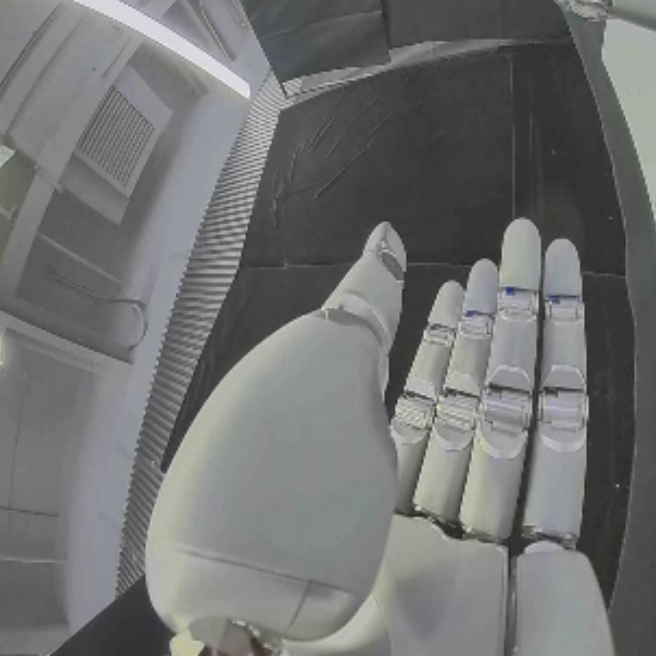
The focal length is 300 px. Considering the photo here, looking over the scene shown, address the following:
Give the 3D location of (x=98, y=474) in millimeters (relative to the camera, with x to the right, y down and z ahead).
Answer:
(-1388, 676, 1385)

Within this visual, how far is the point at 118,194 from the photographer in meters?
1.769

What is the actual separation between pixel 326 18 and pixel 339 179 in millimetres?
608

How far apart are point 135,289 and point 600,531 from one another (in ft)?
7.675

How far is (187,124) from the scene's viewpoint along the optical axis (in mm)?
2086

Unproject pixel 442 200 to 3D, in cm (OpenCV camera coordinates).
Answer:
(33.2, -30.6, 80.0)

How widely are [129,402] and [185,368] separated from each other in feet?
1.845

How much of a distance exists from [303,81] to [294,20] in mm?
442

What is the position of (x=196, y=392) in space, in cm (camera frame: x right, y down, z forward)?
(-52.4, 19.8, 109.7)

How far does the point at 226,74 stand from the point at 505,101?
5.398 ft

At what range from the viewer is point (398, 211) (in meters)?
0.880

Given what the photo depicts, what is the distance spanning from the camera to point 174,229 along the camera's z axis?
176.4 centimetres

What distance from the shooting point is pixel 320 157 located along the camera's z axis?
1166 mm

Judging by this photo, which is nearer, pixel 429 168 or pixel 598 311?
pixel 598 311

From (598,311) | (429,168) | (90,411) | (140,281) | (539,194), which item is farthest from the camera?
(140,281)

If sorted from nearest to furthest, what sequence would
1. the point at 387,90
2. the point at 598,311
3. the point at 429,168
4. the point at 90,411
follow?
the point at 598,311 < the point at 429,168 < the point at 387,90 < the point at 90,411

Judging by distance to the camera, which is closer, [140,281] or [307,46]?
[307,46]

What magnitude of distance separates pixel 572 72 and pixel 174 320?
1.952m

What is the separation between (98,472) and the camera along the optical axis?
54.59 inches

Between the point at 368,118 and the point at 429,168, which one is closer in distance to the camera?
the point at 429,168

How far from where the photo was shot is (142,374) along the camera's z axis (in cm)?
149.0

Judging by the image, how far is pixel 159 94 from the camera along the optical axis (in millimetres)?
1896

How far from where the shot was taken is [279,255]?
1.136 meters
